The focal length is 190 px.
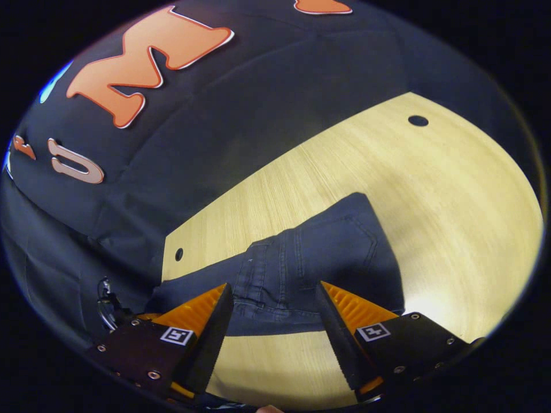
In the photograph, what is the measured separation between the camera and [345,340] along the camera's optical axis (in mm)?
67

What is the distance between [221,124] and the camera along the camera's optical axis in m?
0.373

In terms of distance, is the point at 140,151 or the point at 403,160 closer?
the point at 403,160

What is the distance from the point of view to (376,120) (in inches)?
15.61

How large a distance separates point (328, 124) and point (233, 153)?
276mm

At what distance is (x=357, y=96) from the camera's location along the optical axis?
1.237ft

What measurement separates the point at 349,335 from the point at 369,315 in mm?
25

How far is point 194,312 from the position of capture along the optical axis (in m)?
0.091

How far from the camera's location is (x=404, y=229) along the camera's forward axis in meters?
0.239

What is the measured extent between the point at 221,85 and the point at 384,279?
0.481 metres

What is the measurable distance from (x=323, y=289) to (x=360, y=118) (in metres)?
0.522

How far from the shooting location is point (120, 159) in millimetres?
351

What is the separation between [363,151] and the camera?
374 millimetres

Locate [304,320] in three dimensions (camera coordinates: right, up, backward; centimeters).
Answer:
(4.6, -19.3, -22.4)

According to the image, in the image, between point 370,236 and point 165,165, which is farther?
point 165,165

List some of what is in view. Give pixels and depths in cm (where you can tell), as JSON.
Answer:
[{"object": "jeans", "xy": [313, 264]}, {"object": "table", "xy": [416, 201], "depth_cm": 24.8}]

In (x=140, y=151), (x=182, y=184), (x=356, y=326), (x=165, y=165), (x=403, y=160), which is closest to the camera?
(x=356, y=326)

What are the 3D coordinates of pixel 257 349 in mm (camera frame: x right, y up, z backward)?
(-30, -301, -242)
